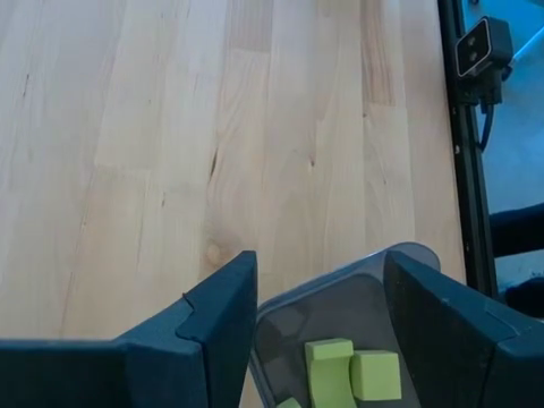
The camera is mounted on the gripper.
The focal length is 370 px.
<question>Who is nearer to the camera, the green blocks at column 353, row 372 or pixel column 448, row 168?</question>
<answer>green blocks at column 353, row 372</answer>
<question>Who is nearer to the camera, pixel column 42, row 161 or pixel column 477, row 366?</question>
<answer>pixel column 477, row 366</answer>
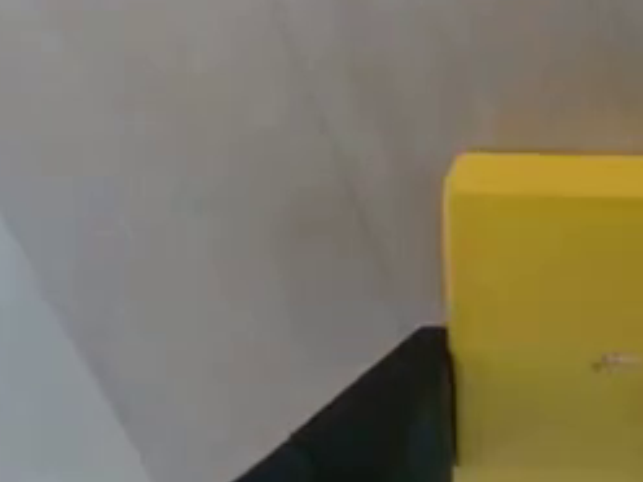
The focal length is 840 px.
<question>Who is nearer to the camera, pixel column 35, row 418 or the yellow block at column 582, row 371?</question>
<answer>yellow block at column 582, row 371</answer>
